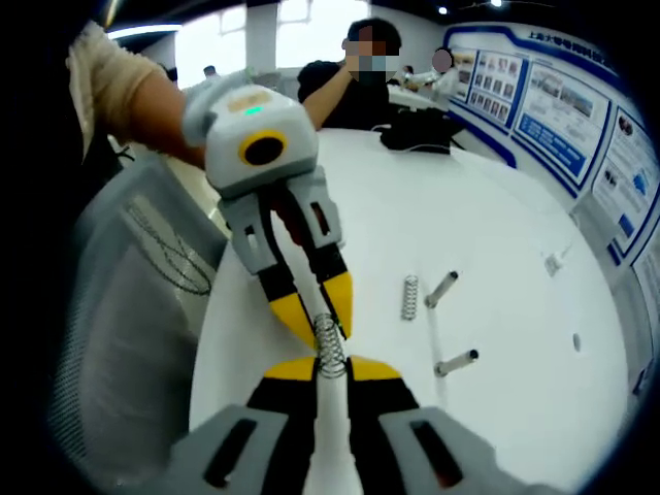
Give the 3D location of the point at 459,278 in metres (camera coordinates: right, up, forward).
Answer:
(0.169, -0.033, 0.256)

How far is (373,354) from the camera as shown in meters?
0.192

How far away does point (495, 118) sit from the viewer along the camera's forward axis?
188.1 centimetres

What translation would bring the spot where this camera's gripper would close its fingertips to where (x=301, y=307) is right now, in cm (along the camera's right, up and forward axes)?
(-2.6, 2.6, 1.6)

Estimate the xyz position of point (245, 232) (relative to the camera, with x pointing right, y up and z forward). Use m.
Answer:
(-0.062, 0.015, 0.143)

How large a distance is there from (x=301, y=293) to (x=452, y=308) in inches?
7.02

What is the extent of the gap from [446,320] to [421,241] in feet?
0.397

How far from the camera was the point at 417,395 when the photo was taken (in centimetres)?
16.5

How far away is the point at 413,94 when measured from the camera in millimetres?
1728

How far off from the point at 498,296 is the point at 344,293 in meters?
0.247

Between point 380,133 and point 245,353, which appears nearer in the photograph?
point 245,353

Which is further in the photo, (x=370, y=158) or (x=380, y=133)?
(x=380, y=133)

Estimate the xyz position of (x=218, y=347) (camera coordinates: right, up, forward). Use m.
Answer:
(-0.116, -0.093, 0.181)

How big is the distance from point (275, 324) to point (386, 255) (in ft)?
0.522

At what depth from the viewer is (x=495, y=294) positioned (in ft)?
0.792

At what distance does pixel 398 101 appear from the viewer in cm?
150.8

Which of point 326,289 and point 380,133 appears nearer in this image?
point 326,289

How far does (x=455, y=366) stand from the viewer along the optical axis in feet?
0.502

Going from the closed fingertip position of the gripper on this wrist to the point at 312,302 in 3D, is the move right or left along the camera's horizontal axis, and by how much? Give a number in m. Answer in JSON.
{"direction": "left", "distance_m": 0.026}

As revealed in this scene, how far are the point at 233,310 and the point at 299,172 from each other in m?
0.157

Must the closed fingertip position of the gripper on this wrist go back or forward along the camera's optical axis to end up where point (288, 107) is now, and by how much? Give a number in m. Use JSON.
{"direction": "back", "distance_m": 0.031}

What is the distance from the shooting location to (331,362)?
119mm

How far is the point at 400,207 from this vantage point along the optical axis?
0.342m

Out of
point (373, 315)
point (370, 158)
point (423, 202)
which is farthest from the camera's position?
point (370, 158)

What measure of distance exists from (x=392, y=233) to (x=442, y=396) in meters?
0.222

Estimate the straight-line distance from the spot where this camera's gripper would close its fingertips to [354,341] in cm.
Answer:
7.9

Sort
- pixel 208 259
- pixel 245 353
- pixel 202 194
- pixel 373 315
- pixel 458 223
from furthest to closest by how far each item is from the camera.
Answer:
pixel 202 194 > pixel 458 223 > pixel 208 259 > pixel 373 315 > pixel 245 353
